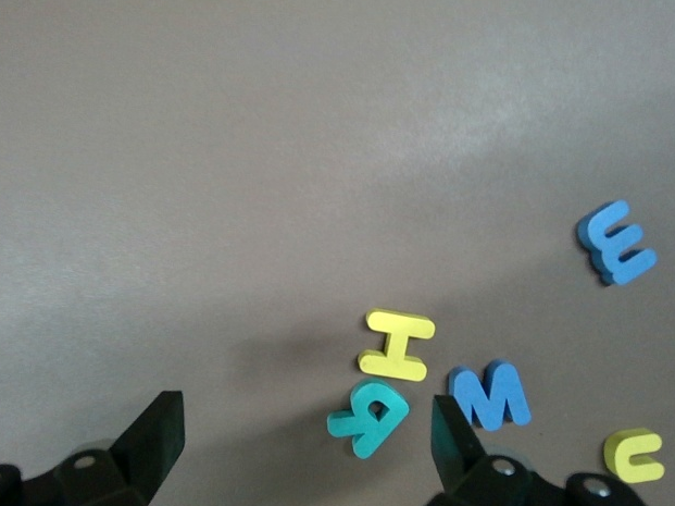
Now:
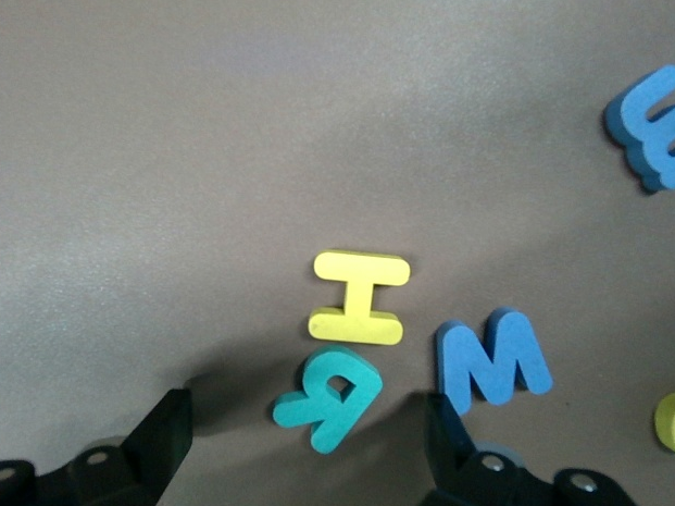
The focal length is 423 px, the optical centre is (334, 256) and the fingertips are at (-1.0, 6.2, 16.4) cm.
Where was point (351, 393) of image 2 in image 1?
[386, 414]
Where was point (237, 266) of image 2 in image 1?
[308, 315]
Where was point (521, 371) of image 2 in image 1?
[508, 407]
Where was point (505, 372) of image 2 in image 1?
[498, 407]
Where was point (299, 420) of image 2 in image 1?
[346, 432]
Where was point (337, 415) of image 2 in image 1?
[374, 431]
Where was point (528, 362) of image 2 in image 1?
[514, 401]
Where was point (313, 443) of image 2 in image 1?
[355, 450]
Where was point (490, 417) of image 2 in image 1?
[485, 439]
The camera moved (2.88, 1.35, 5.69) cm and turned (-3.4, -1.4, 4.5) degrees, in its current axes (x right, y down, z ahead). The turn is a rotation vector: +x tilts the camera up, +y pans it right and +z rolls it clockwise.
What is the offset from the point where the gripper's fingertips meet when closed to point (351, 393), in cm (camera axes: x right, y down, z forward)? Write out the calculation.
In image 1: (386, 414)
Lens distortion: small
Corrected for the turn = (386, 414) rotated by (3.4, 1.4, -4.5) degrees = (406, 382)
Shift in x = 406 − 351 = 55 px
Pixels from centre = 406 − 334 = 72 px
Depth = (focal length × move right − pixels from centre × move ahead) / shift = (423 × 2.88 − 72 × 5.69) / 55 = (1218.24 − 409.68) / 55 = 808.56 / 55 = 14.7 cm
Right of the camera = (x − centre x) × depth / focal length = (351 − 334) × 14.7 / 423 = 0.6 cm
Down from the camera = (y − centre y) × depth / focal length = (393 − 256) × 14.7 / 423 = 4.8 cm
Offset = (right, down, depth) − fingertips = (0.6, 4.8, 14.7) − (-1.0, 6.2, 16.4) = (1.6, -1.4, -1.7) cm
Would the fingertips close on that exact spot? maybe
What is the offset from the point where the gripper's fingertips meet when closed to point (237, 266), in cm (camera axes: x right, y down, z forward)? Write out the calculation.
In image 1: (308, 315)
Lens distortion: small
Corrected for the turn = (308, 315) rotated by (3.4, 1.4, -4.5) degrees = (322, 291)
Shift in x = 322 − 237 = 85 px
Pixels from centre = 322 − 334 = -12 px
Depth = (focal length × move right − pixels from centre × move ahead) / shift = (423 × 2.88 − (-12) × 5.69) / 85 = (1218.24 − (-68.28)) / 85 = 1286.52 / 85 = 15.1 cm
Right of the camera = (x − centre x) × depth / focal length = (237 − 334) × 15.1 / 423 = -3.5 cm
Down from the camera = (y − centre y) × depth / focal length = (266 − 256) × 15.1 / 423 = 0.4 cm
Offset = (right, down, depth) − fingertips = (-3.5, 0.4, 15.1) − (-1.0, 6.2, 16.4) = (-2.5, -5.8, -1.3) cm
Would the fingertips close on that exact spot? no
